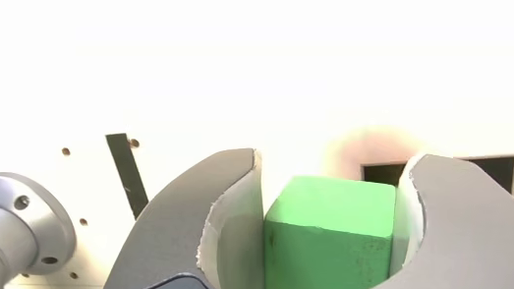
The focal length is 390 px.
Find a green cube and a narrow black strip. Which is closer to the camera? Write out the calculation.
Green cube: at (328, 226), depth ≈ 10.7 cm
Narrow black strip: at (117, 141), depth ≈ 29.8 cm
Comparison: 10.7 < 29.8
Closer to the camera: green cube
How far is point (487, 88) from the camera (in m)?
0.23
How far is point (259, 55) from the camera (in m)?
0.25
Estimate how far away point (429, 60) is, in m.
0.23
